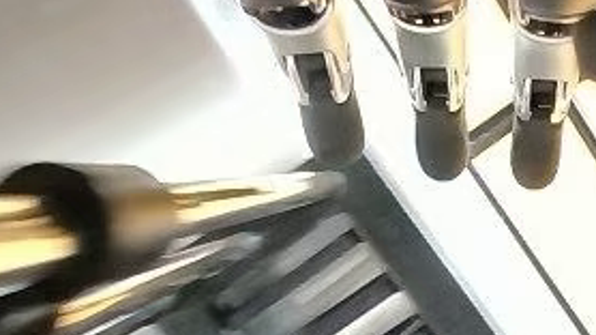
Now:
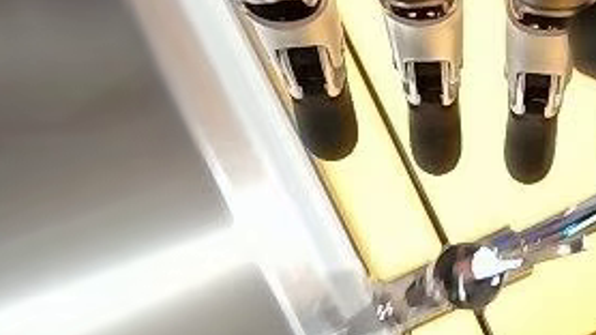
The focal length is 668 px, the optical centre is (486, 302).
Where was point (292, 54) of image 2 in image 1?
on the gripper
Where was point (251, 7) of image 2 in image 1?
on the gripper
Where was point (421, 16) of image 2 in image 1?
on the gripper
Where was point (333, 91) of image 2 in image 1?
on the gripper
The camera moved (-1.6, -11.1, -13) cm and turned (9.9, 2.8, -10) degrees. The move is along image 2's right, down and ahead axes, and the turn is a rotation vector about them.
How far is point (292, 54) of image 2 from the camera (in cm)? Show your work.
Same point in image 1: it moves with the camera, so can't triangulate
Estimated depth ≈ 14.9 cm
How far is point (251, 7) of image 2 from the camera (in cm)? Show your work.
Same point in image 1: it moves with the camera, so can't triangulate
Estimated depth ≈ 12.8 cm
